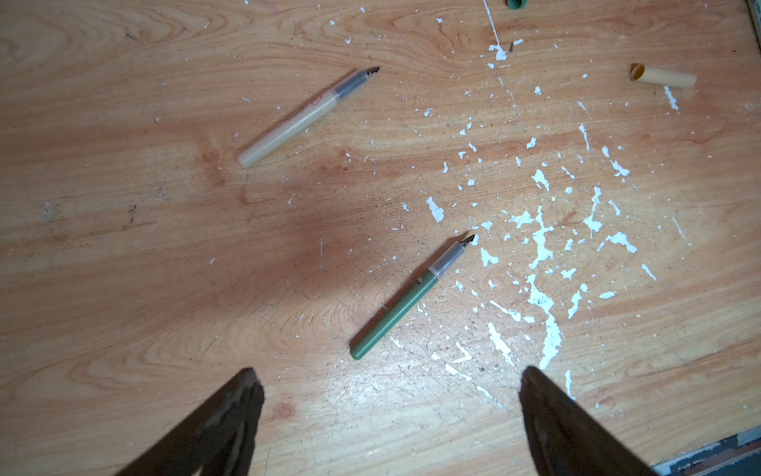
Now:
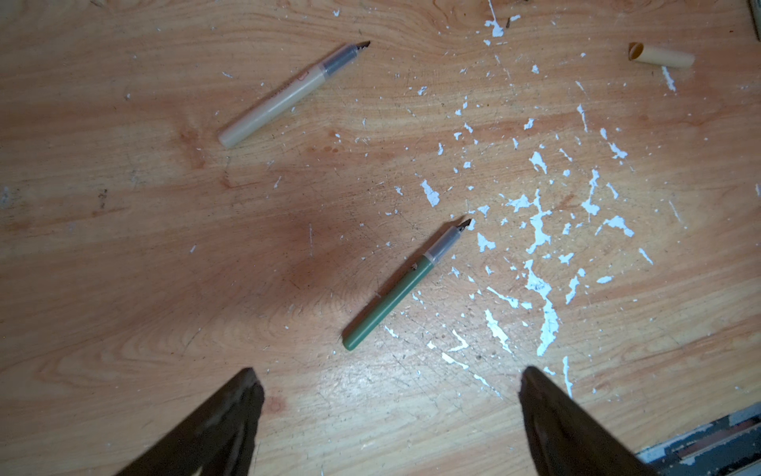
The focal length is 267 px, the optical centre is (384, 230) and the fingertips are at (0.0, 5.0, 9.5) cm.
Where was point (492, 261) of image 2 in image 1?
[495, 275]
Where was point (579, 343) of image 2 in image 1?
[581, 358]
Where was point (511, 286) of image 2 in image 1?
[514, 300]
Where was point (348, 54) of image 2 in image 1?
[359, 79]
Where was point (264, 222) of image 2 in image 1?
[278, 236]
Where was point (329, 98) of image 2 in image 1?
[340, 119]
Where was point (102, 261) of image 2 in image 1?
[129, 271]
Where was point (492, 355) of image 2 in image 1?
[495, 368]
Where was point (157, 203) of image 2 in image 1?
[180, 218]
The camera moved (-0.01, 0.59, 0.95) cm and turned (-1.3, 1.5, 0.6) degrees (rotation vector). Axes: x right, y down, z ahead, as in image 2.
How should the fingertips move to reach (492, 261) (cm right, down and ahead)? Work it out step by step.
Same point in image 1: (495, 275)
Lens distortion: small
Without the rotation = (495, 275) rotated by (1.3, -1.5, -0.6) degrees = (487, 267)
Disparity in y = 267 - 261 = 6 px, too small to triangulate
Depth by eye ~ 20.8 cm
Right of the camera = (x - centre x) * depth / focal length = (492 - 384) * 20.8 / 267 = 8.4 cm
Down from the camera = (y - centre y) * depth / focal length = (261 - 230) * 20.8 / 267 = 2.4 cm
From the fingertips = (right, down, depth) - fingertips = (8.4, 2.4, 20.8) - (0.0, 5.0, 9.5) = (8.4, -2.6, 11.3) cm
Is that point where the fingertips would close? no
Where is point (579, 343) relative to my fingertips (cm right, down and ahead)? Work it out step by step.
Same point in image 1: (581, 358)
Lens distortion: small
Without the rotation = (581, 358) rotated by (1.3, -1.5, -0.6) degrees = (570, 346)
Disparity in x = 570 - 579 = -9 px, too small to triangulate
Depth by eye ~ 21.7 cm
Right of the camera ~ 15.8 cm
Down from the camera ~ 8.7 cm
From the fingertips = (right, down, depth) - fingertips = (15.8, 8.7, 21.7) - (0.0, 5.0, 9.5) = (15.8, 3.7, 12.2) cm
Is that point where the fingertips would close? no
